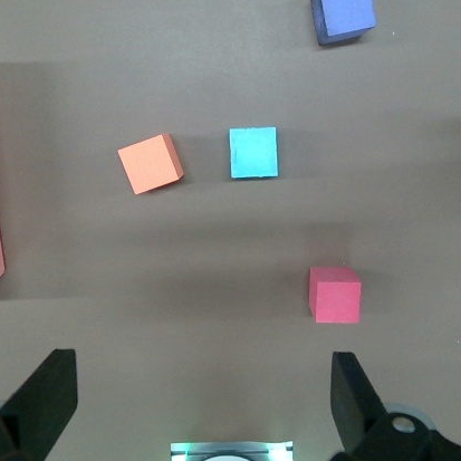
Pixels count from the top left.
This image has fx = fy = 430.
Would the orange cube at pixel column 152, row 164 remain out ahead of the end effector after it moves 90 cm forward? Reply YES or NO.
Answer: NO
How far is the orange cube at pixel column 152, row 164 displaced sideways from the gripper fingers? Roughly is fine. Use a full sentence.
Answer: Measured left/right from the fingertips, the orange cube at pixel column 152, row 164 sits 9 cm to the left.
